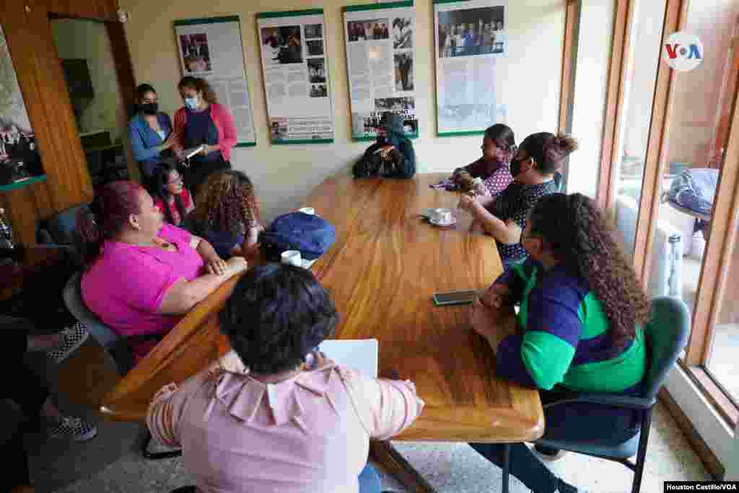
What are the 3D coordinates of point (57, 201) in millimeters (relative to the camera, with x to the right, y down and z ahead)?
(-2335, -340, 3596)

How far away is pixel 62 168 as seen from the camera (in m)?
3.64

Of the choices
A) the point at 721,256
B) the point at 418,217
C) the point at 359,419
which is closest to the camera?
the point at 359,419

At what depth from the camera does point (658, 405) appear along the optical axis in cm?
209

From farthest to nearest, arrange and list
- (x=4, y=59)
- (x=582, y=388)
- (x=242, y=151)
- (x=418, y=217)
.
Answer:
(x=242, y=151) > (x=4, y=59) > (x=418, y=217) > (x=582, y=388)

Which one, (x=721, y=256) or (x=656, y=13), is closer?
(x=721, y=256)

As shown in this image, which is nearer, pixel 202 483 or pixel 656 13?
pixel 202 483

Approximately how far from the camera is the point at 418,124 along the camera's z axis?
4.19 meters

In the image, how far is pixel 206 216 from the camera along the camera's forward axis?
2.09 m

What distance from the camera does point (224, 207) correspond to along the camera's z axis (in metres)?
2.06

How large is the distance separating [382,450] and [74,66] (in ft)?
14.5

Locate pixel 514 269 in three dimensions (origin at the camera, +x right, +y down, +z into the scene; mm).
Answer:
(451, 72, 1497)

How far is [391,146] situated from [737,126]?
2161mm

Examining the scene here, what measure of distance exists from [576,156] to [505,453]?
2690mm

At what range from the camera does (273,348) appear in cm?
80

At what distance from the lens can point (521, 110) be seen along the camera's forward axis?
4.05 metres

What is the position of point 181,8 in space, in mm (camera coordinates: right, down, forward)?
(-1638, -2075, 4188)

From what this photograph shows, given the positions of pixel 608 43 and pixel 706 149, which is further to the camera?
pixel 608 43

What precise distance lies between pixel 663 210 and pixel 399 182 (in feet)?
5.12

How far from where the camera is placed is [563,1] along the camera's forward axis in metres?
3.76

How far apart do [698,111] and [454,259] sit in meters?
1.36

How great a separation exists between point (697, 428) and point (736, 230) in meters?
0.76

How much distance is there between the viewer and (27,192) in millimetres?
3340
